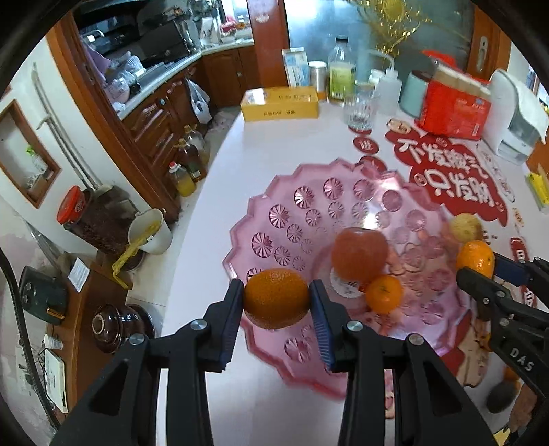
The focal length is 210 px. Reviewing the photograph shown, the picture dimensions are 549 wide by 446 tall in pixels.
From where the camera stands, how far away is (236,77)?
1.563 meters

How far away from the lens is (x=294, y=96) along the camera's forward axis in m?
0.424

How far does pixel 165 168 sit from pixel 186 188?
0.680 ft

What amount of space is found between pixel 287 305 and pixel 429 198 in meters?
0.241

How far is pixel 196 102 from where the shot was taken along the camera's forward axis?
4.407 ft

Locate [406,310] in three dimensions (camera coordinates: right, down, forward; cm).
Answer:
(15.6, 9.1, 19.9)

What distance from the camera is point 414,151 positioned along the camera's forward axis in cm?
36.3

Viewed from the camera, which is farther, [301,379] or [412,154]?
[412,154]

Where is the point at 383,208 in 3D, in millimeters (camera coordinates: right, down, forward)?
(152, -33, 261)

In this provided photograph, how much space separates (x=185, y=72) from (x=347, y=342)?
1880 millimetres

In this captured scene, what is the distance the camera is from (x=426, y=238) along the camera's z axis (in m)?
0.220

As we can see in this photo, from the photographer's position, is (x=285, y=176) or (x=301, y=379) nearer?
(x=301, y=379)

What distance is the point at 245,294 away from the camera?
0.365ft

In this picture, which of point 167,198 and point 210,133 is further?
point 210,133

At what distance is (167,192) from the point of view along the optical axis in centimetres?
116.8

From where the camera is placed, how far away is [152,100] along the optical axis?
958 millimetres

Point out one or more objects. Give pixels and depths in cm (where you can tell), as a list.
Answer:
- bottle (340, 72): 38.5 cm
- white appliance (515, 120)
- red apple (359, 252): 20.6 cm
- red pack (453, 106)
- pink glass fruit plate (309, 213)
- small tangerine (383, 294): 19.7 cm

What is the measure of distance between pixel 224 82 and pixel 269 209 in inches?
78.92
